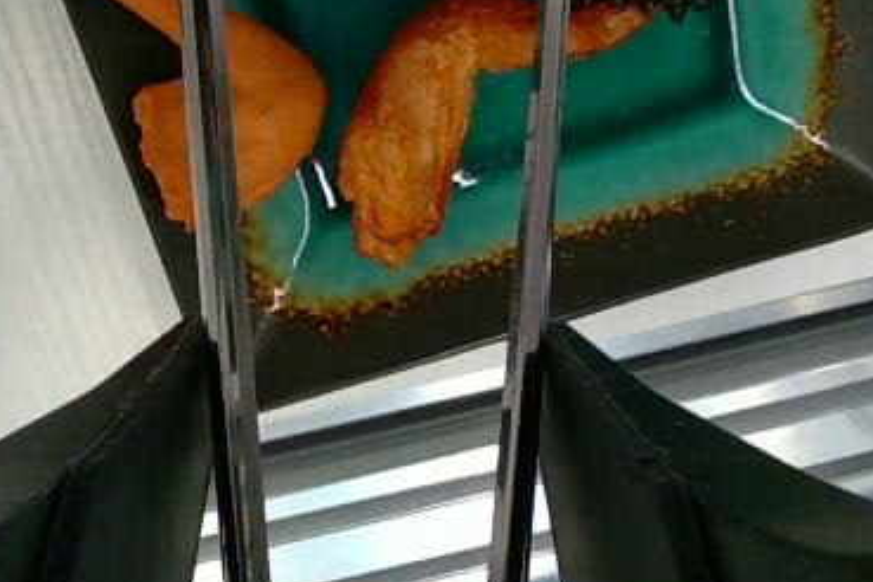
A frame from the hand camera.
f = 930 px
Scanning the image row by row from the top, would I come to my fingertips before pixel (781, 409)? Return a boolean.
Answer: true
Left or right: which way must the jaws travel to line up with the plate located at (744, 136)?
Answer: right
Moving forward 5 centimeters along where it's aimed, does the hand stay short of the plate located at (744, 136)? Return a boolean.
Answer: true
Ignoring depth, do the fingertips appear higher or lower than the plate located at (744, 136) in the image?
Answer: lower
